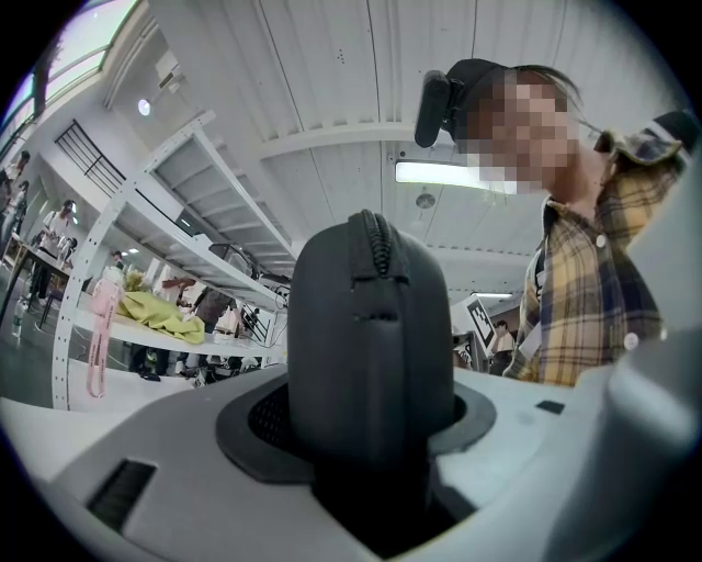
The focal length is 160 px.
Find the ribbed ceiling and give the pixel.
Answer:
(329, 66)

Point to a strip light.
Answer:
[450, 172]

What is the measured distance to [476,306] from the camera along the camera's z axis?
20.0 cm
